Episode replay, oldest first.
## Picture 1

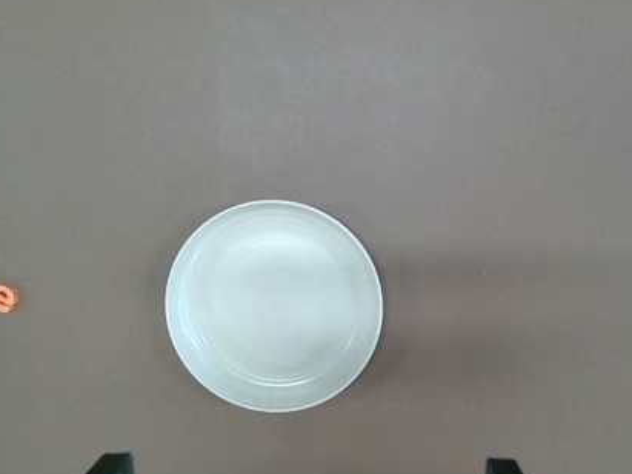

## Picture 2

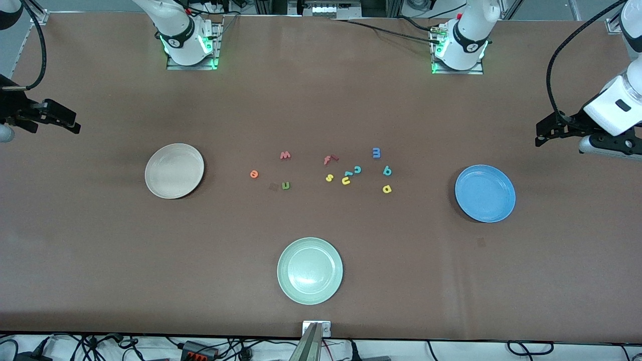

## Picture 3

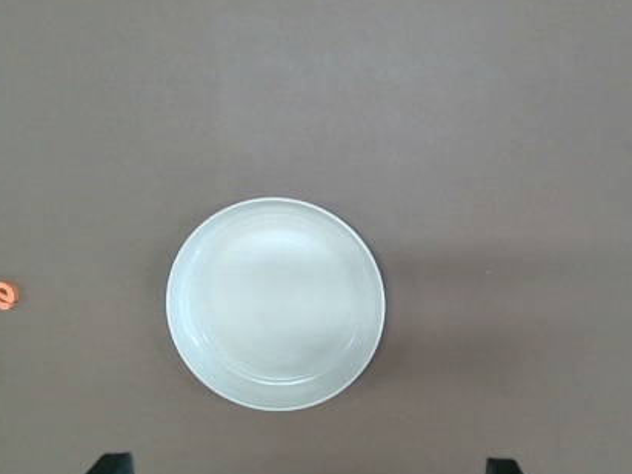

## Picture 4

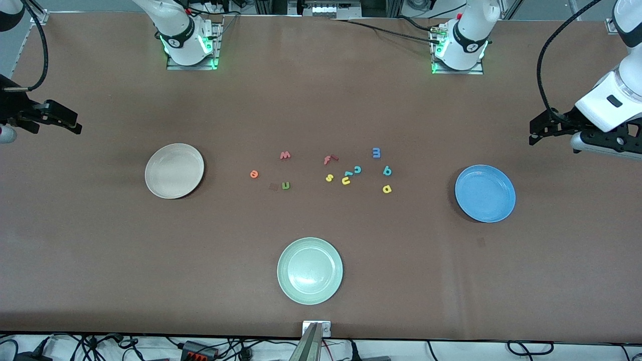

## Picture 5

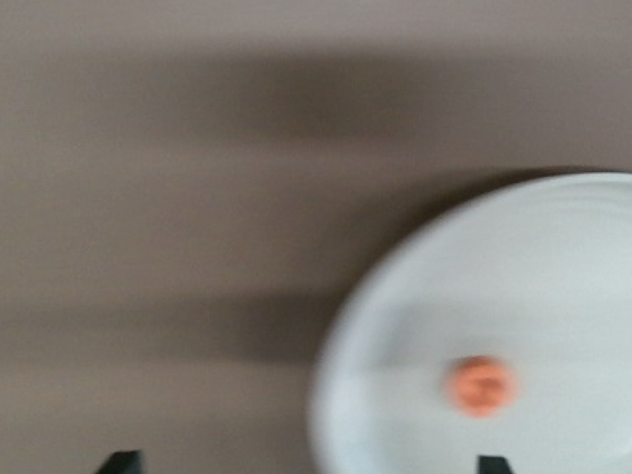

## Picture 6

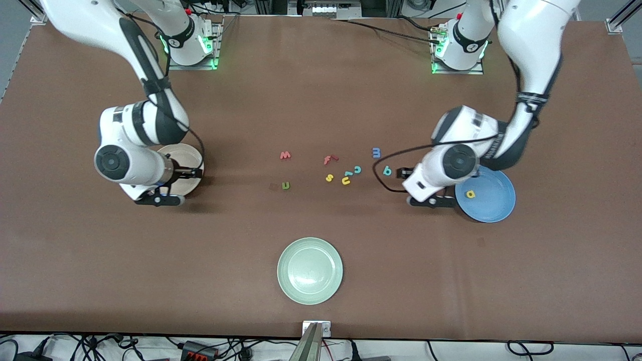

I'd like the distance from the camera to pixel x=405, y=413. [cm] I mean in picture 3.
Estimated at 56.6 centimetres.
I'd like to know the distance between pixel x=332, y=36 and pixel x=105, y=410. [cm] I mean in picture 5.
Around 18.7 centimetres, point to point.
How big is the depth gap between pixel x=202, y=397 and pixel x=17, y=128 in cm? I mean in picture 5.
Pixel x=202, y=397 is farther by 3.7 centimetres.
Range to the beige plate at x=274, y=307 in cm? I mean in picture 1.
The camera is 56.4 centimetres from the beige plate at x=274, y=307.
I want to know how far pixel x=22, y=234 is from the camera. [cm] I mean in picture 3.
It's about 57.7 centimetres away.
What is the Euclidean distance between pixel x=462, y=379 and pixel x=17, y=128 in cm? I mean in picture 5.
I get 19.7 centimetres.
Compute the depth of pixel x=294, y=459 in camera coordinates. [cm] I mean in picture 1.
That's 58.4 centimetres.
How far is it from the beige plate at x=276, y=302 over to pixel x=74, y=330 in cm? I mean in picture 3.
Looks like 19.9 centimetres.
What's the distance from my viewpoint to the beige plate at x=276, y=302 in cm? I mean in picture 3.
The beige plate at x=276, y=302 sits about 56.1 centimetres away.
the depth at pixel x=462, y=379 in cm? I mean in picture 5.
24.3 centimetres, roughly.
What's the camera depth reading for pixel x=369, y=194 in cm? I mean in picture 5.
Somewhere near 22.6 centimetres.
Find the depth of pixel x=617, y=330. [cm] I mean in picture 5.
Depth: 23.8 centimetres.
